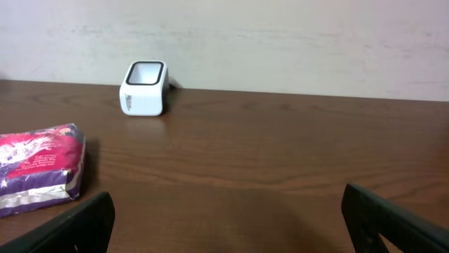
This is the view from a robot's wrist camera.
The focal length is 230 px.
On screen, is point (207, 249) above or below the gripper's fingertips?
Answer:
below
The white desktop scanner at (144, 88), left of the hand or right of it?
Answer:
left
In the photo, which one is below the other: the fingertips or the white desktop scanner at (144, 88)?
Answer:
the fingertips
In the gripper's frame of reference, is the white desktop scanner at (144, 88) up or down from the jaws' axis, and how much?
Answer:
5.2 centimetres down
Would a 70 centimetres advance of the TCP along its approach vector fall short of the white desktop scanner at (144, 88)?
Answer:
nope
